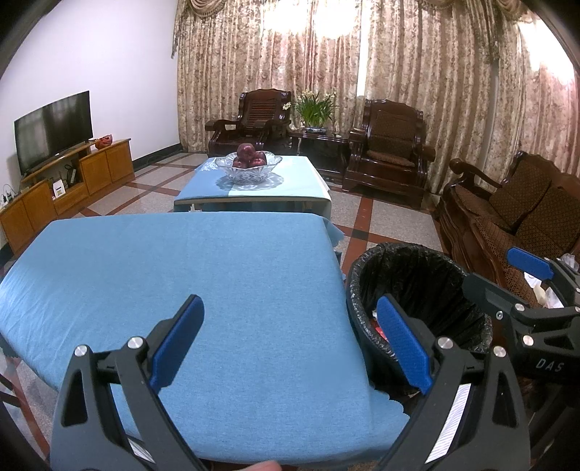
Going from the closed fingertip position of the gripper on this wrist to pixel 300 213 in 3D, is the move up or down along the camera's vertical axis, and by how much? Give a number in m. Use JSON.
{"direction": "up", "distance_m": 0.104}

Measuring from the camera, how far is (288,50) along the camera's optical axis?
211.4 centimetres

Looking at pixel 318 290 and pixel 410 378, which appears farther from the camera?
pixel 318 290

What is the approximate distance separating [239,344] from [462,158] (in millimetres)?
3013

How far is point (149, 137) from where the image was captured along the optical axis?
2.82 metres

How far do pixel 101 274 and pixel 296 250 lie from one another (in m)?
0.50

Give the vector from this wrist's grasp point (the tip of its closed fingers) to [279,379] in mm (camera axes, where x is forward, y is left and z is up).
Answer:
(141, 17, -168)

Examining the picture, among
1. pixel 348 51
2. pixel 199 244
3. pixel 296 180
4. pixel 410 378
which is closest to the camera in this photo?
pixel 410 378

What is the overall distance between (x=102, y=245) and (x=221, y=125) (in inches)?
91.87

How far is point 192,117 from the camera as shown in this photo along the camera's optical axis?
3152 mm

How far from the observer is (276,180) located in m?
0.89

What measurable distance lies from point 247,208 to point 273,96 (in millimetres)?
2371

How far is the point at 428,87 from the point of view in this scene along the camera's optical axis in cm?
179.7

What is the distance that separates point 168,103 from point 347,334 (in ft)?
13.73

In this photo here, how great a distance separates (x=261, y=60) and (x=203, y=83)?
1102 millimetres

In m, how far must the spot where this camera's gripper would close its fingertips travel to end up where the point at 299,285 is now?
0.30

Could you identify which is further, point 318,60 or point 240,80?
point 240,80

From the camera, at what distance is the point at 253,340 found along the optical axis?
1.065 feet

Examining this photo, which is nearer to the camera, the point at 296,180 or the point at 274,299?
the point at 274,299

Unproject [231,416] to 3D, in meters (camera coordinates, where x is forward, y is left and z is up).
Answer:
(0.216, 0.080, -0.238)

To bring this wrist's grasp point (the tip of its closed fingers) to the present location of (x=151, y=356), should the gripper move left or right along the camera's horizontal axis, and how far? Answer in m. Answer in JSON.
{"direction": "left", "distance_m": 0.050}

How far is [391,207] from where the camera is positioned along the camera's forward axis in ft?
6.22

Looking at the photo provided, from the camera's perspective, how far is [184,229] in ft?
1.89

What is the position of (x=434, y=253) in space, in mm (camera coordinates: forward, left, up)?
(474, -356, -40)

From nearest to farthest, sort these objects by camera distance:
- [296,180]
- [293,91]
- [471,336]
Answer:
[471,336] < [296,180] < [293,91]

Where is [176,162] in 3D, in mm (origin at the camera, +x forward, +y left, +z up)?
(2982, 1771, 1162)

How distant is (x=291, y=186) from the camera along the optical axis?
2.760ft
